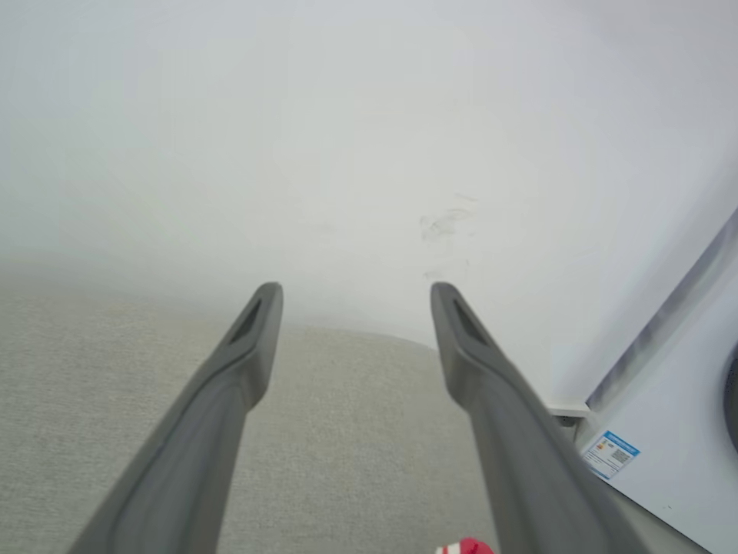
Say how far the surface at x=681, y=278 is from the surface at x=43, y=367. In centimetres, please. Tell me briefly.
Answer:
Roughly 100.6 centimeters.
Quick one: depth of the surface at x=407, y=310, in centimetres? Answer in a sentence.
Answer:
That's 69.9 centimeters.
What distance is there between the surface at x=535, y=181 and the surface at x=593, y=255, in centimetres? Tell me briefly.
Answer:
roughly 20.1 centimeters
What's the depth to the surface at x=681, y=278, in centimetres? Tell me briefly.
Answer:
Looks like 75.2 centimeters.
distance from camera to the surface at x=43, y=367, in centimetres? Tell me briefly.
Answer:
31.2 centimeters or so.
